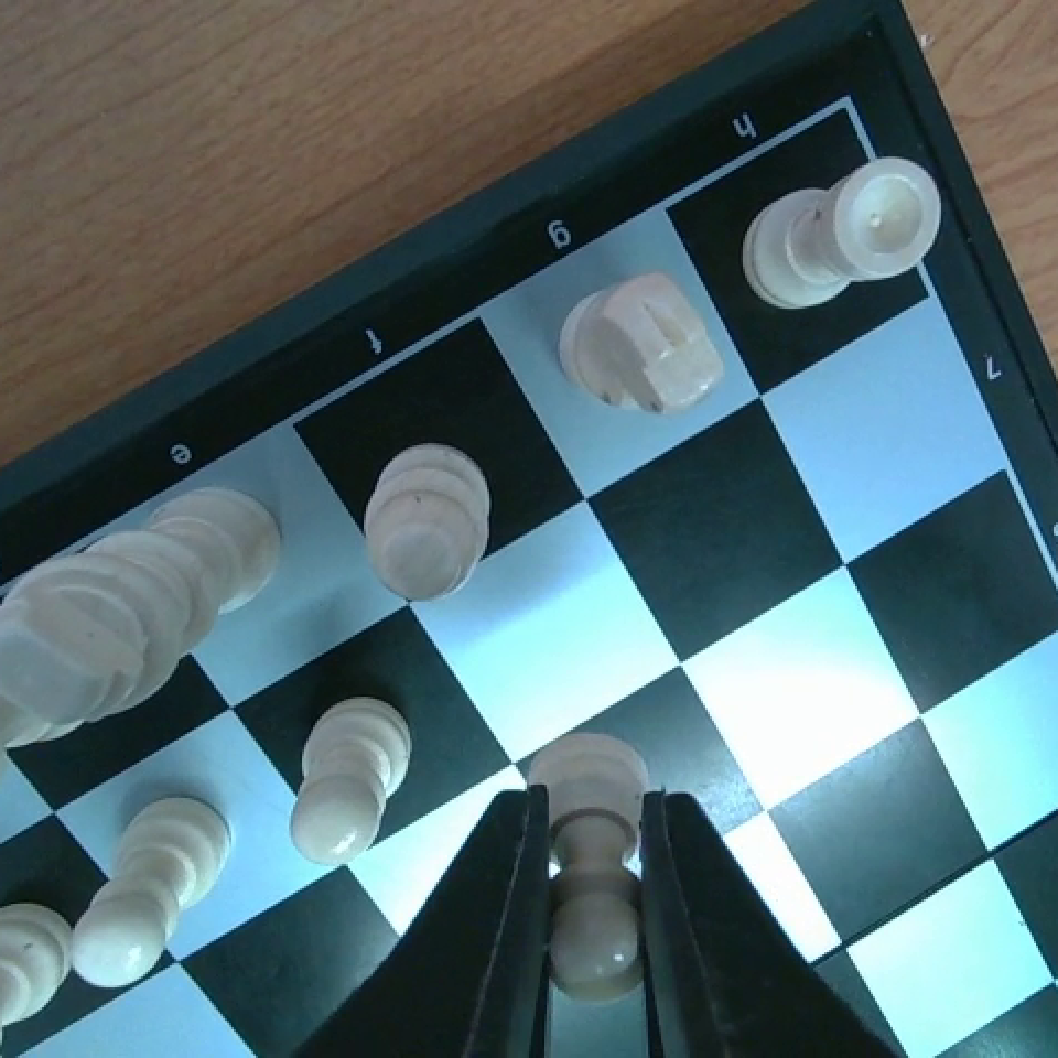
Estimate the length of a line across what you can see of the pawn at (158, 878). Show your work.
Real size ≈ 2.8 cm
Opposite edges: (103, 985), (198, 804)
Apparent size = √((198 − 103)² + (985 − 804)²) = 204 px
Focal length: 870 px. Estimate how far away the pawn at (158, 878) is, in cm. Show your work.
Depth = focal length × real size / apparent size = 870 × 2.8 / 204 = 11.9 cm
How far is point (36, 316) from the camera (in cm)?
13.3
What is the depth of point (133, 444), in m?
0.122
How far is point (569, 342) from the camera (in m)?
0.123
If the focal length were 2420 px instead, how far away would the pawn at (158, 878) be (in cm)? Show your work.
Depth = focal length × real size / apparent size = 2420 × 2.8 / 204 = 33.2 cm
